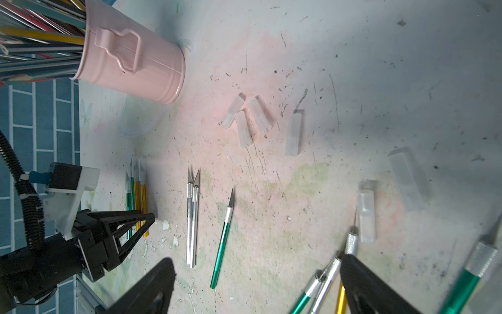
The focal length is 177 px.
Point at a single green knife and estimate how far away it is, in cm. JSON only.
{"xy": [223, 242], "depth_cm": 23.5}
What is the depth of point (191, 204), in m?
0.273
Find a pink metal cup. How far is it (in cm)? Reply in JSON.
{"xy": [136, 59], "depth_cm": 21.9}
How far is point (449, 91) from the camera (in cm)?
12.5
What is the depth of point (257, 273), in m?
0.212
